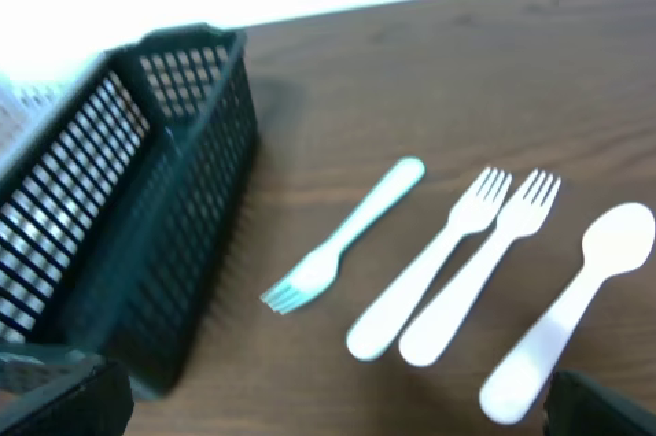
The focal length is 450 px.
Please report the distance between the fingertips and the white spoon at 621,233.
Around 246 millimetres.

My fingers vs the basket at 74,265: how far apart, left to right?
Left: 185 millimetres.

What is the forward (approach-axis) distance from the jaw tips to the basket at 74,265?
Around 203 millimetres.

